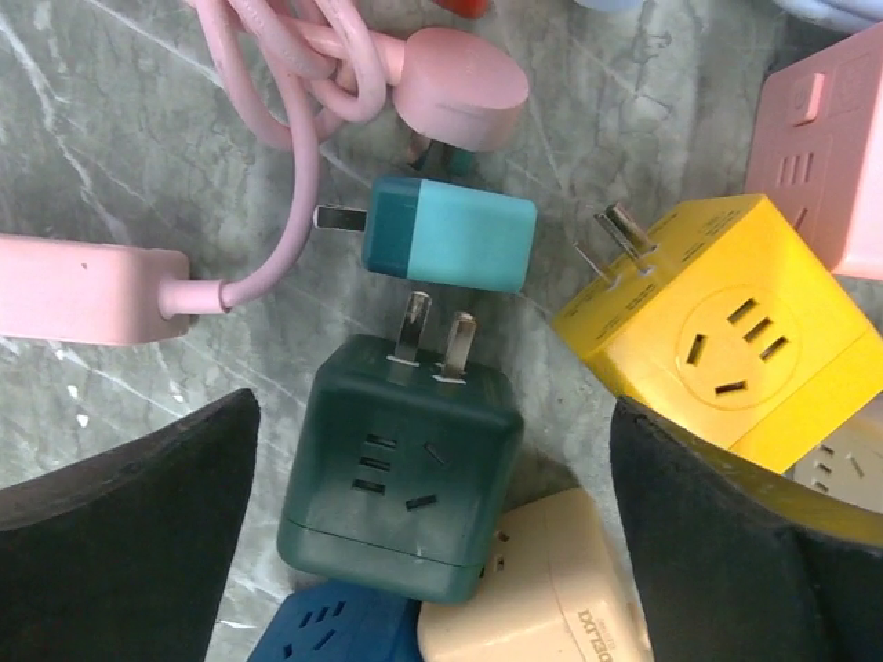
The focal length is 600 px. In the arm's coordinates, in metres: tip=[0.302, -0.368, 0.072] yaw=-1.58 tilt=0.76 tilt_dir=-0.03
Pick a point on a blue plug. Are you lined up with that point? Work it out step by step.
Blue plug: pixel (446, 233)
Going straight down, the gripper lands at: (435, 404)
Offset right in the image ≈ 0.003 m
Offset up in the image ≈ 0.043 m
Image right, in the arm's axes = (cos(yaw), sin(yaw)) = (cos(-1.58), sin(-1.58)) = (-0.009, -1.000)
Image up, in the arm's axes = (-sin(yaw), cos(yaw)) = (1.000, -0.009)
Move = offset right * image right + offset up * image up = 0.003 * (-0.009, -1.000) + 0.043 * (1.000, -0.009) = (0.043, -0.003) m
Goal = tip + move = (0.302, -0.368) + (0.043, -0.003) = (0.345, -0.371) m
Distance to move = sqrt(0.043^2 + (-0.003)^2) = 0.043 m
Lined up (within 0.02 m)? 0.043 >= 0.02, so no
